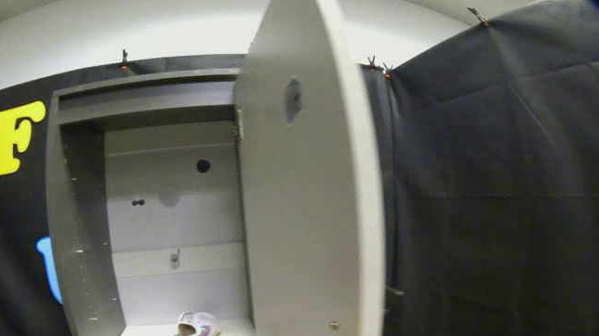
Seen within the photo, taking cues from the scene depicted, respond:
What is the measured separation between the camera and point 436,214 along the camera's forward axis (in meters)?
0.984

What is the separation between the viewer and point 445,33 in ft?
4.852

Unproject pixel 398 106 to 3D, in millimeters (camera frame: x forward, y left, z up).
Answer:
(1190, -404, 305)

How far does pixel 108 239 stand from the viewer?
2.096 ft

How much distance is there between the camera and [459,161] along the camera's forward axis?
0.909m

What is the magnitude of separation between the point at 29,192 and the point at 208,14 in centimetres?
103.5

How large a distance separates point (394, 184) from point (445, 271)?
0.436m

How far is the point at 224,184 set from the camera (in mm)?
782

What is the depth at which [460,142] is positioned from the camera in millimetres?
903

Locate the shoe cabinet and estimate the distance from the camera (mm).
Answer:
(78, 259), 439 mm

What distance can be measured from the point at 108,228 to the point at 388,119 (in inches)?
42.57

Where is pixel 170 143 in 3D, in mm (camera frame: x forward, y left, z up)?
(764, 336, 88)

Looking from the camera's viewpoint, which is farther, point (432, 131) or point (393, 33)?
point (393, 33)

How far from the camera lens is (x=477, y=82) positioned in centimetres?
80.9

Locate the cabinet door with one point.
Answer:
(307, 259)

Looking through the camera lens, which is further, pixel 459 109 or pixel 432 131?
pixel 432 131

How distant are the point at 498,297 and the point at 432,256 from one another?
319mm

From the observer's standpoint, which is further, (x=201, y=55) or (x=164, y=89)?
(x=201, y=55)

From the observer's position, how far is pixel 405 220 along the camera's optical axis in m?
1.113
